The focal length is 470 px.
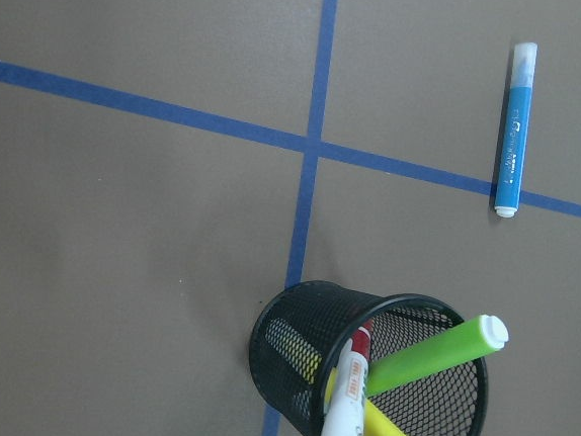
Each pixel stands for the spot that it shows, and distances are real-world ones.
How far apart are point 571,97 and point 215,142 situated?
302 millimetres

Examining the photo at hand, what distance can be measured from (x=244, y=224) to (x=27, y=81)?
0.438ft

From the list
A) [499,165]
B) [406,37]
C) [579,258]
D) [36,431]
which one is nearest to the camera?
[36,431]

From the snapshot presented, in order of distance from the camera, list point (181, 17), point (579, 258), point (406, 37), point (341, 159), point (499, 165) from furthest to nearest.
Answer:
point (579, 258), point (499, 165), point (406, 37), point (341, 159), point (181, 17)

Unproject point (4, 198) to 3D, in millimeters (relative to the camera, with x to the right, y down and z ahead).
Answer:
(-140, -9, 230)

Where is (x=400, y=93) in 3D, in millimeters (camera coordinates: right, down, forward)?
(75, -85, 319)

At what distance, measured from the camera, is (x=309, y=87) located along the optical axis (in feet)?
0.96

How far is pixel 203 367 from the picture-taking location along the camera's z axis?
0.27 m

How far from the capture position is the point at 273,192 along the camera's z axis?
11.14 inches

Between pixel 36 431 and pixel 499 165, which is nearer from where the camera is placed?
pixel 36 431

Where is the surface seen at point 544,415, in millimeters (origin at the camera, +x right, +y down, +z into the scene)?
(197, 154, 364)

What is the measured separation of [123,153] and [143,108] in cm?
2.7

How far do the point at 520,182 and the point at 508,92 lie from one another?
7.1 centimetres

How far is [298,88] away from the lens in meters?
0.29

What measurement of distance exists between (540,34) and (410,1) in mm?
125

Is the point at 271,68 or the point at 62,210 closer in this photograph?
the point at 62,210

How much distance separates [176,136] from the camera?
0.26m

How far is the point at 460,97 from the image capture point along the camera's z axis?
13.32 inches

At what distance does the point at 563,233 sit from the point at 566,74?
0.427 feet

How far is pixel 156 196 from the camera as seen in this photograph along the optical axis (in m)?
0.26

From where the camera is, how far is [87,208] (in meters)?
0.24

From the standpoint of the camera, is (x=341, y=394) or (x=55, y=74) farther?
(x=55, y=74)

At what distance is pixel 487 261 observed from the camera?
34.6cm
